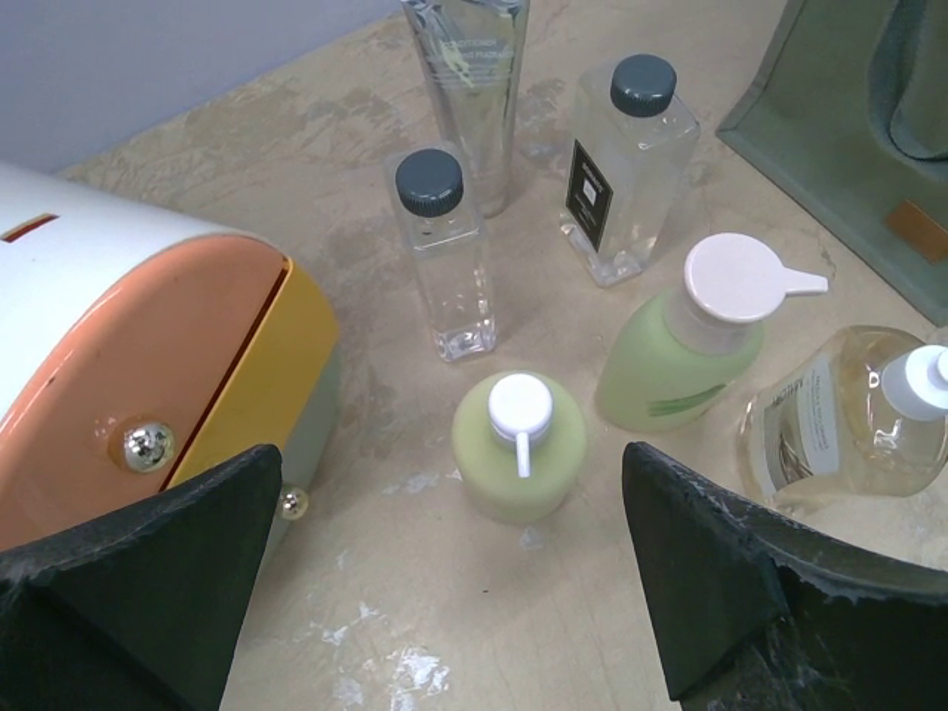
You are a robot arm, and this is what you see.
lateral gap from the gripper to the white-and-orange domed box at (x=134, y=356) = left: 12.4 centimetres
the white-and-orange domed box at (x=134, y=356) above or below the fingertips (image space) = above
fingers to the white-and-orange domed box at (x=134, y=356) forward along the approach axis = 6.7 centimetres
